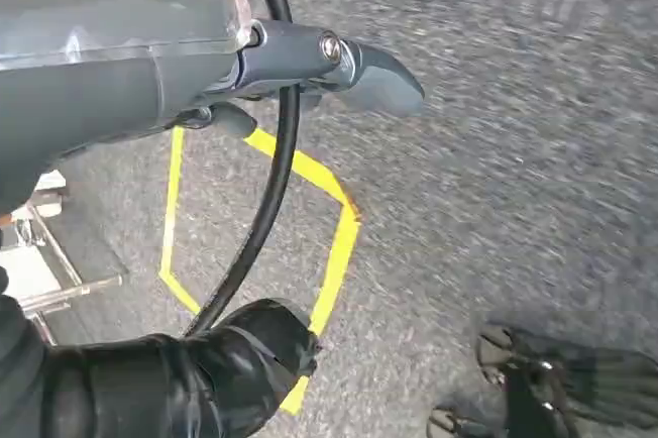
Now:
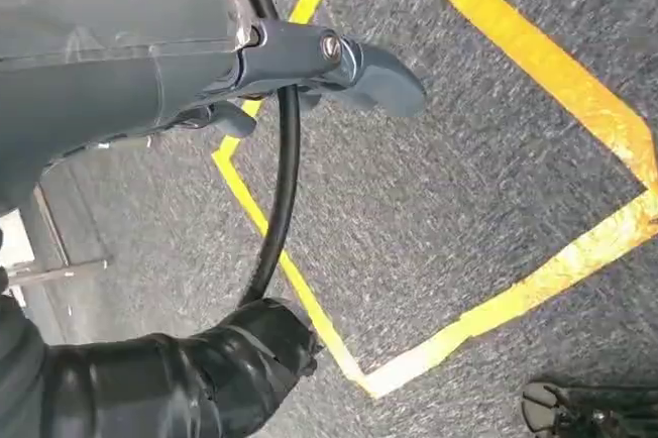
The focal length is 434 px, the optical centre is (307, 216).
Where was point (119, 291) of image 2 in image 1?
[88, 191]
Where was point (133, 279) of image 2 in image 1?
[103, 181]
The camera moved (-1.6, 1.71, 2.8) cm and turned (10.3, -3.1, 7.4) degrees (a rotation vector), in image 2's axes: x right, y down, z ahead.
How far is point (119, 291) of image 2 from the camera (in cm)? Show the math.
In image 1: (88, 191)
Lens distortion: small
Without the rotation = (88, 191) rotated by (-10.3, 3.1, -7.4) degrees = (118, 295)
Disparity in y = 295 − 291 = 4 px, too small to triangulate
Depth by eye ≈ 143.4 cm
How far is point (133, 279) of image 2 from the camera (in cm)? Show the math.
In image 1: (103, 181)
Lens distortion: small
Without the rotation = (103, 181) rotated by (-10.3, 3.1, -7.4) degrees = (132, 284)
Disparity in y = 284 − 279 = 5 px, too small to triangulate
Depth by eye ≈ 135.1 cm
